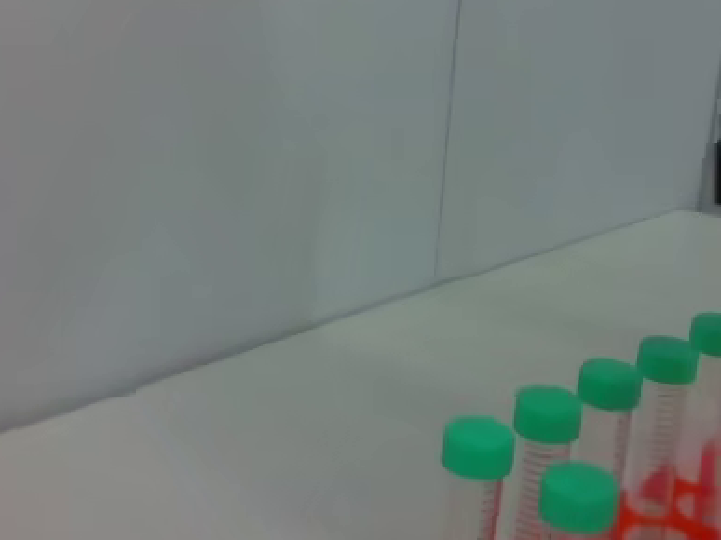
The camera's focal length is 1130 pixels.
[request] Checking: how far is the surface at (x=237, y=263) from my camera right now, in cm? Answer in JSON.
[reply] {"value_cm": 64.9}
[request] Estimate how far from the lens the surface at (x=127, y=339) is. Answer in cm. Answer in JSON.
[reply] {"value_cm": 60.7}
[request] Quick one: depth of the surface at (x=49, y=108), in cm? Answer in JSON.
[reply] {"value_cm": 53.6}
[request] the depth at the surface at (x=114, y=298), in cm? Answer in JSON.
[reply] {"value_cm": 59.3}
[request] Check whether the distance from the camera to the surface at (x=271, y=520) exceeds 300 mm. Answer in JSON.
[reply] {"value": true}
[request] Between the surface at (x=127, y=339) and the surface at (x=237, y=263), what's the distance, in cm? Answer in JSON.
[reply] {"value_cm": 8.0}
